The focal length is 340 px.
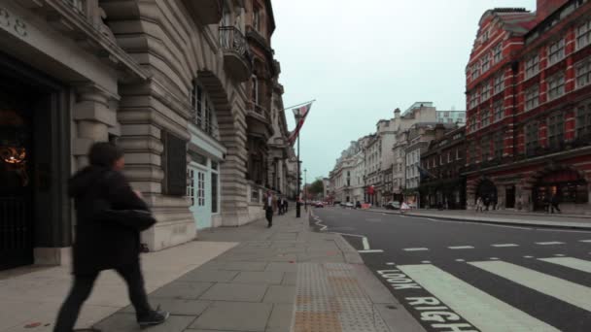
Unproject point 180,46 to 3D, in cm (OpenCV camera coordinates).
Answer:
(-320, -334, 947)

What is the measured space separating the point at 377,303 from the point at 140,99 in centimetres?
683

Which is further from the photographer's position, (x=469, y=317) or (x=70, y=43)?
(x=70, y=43)

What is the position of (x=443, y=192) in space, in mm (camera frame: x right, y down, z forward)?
(21572, 3890, 49562)

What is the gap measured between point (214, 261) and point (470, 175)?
41.9 metres

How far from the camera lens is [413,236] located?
1116 cm

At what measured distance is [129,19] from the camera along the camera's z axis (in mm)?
8000

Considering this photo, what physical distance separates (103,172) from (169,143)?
621cm

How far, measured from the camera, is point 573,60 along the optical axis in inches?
1049

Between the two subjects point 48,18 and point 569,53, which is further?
point 569,53

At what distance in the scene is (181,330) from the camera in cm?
305

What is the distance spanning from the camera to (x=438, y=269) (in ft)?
19.2

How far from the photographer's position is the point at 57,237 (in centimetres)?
596

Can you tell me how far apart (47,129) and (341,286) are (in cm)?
565

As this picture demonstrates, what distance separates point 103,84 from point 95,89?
30cm

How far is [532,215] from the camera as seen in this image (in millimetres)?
24578

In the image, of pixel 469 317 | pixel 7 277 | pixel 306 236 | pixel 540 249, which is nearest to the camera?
pixel 469 317

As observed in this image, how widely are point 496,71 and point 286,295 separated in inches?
1622

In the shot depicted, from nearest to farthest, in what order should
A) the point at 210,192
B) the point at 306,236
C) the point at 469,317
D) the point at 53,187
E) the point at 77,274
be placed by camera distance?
the point at 77,274 → the point at 469,317 → the point at 53,187 → the point at 306,236 → the point at 210,192

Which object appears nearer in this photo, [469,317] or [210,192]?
[469,317]

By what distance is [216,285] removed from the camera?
4.63 meters

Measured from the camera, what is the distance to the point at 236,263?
6301 millimetres

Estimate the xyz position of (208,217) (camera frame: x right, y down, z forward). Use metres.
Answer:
(-3.60, 2.15, 14.11)
